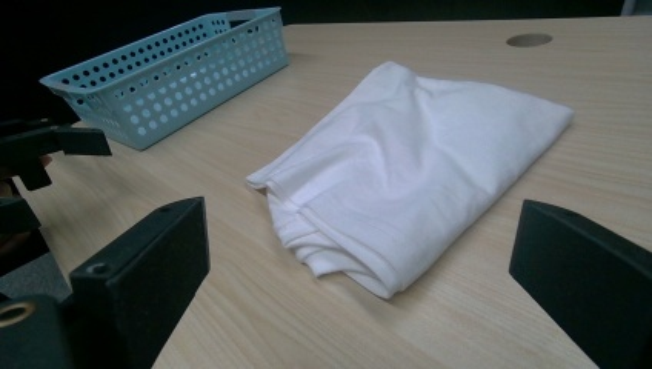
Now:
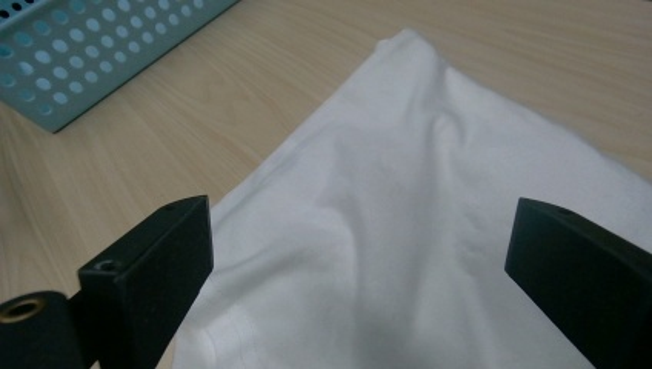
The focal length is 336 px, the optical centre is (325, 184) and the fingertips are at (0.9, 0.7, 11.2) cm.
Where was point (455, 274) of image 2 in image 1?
[440, 146]
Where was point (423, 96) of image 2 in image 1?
[405, 84]
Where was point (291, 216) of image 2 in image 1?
[335, 141]
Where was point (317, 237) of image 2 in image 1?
[354, 144]
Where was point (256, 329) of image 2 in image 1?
[323, 188]
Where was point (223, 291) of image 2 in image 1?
[299, 174]
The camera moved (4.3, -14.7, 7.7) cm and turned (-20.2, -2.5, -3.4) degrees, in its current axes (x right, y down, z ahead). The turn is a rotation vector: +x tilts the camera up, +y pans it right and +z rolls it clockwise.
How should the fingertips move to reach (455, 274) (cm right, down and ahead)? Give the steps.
In image 1: (440, 146)
Lens distortion: small
With the camera's turn undone = (440, 146) rotated by (20.2, 2.5, 3.4) degrees = (476, 22)
Parallax in y = 22 - 274 = -252 px
Pixels from centre = 22 - 184 = -162 px
Depth = (focal length · move down - pixels from centre · move ahead) / parallax = (336 · (-14.7) - (-162) · 7.7) / (-252) = (-4939.2 - (-1247.4)) / (-252) = -3691.8 / (-252) = 14.7 cm
Right of the camera = (x - centre x) · depth / focal length = (455 - 325) · 14.7 / 336 = 5.7 cm
Down from the camera = (y - centre y) · depth / focal length = (274 - 184) · 14.7 / 336 = 3.9 cm
Offset = (right, down, depth) - fingertips = (5.7, 3.9, 14.7) - (0.9, 0.7, 11.2) = (4.8, 3.2, 3.5) cm
Between the fingers? no
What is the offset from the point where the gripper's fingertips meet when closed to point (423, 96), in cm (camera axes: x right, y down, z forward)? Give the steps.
In image 1: (405, 84)
Lens distortion: small
With the camera's turn undone = (405, 84) rotated by (20.2, 2.5, 3.4) degrees = (449, -63)
Parallax in y = -63 - 96 = -159 px
Pixels from centre = -63 - 184 = -247 px
Depth = (focal length · move down - pixels from centre · move ahead) / parallax = (336 · (-14.7) - (-247) · 7.7) / (-159) = (-4939.2 - (-1901.9)) / (-159) = -3037.3 / (-159) = 19.1 cm
Right of the camera = (x - centre x) · depth / focal length = (423 - 325) · 19.1 / 336 = 5.6 cm
Down from the camera = (y - centre y) · depth / focal length = (96 - 184) · 19.1 / 336 = -5.0 cm
Offset = (right, down, depth) - fingertips = (5.6, -5.0, 19.1) - (0.9, 0.7, 11.2) = (4.7, -5.7, 7.9) cm
Between the fingers? no
